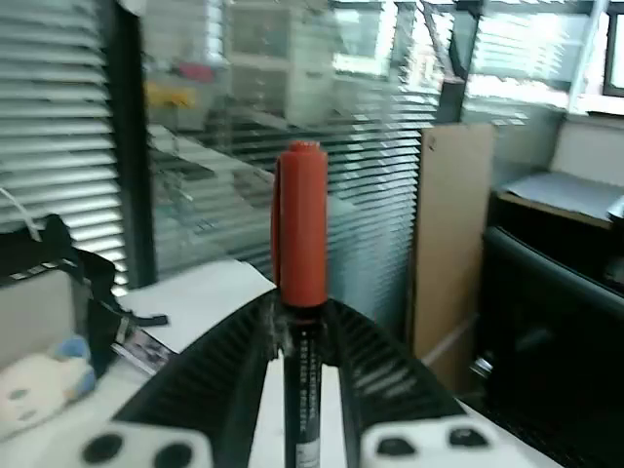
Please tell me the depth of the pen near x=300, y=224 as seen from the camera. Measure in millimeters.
117 millimeters
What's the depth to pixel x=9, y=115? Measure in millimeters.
545 millimeters
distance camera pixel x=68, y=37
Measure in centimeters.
56.1 centimeters
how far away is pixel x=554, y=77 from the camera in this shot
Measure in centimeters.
154.5 centimeters
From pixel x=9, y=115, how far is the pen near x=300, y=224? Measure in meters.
0.592 meters
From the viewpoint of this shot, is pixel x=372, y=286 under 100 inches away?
yep
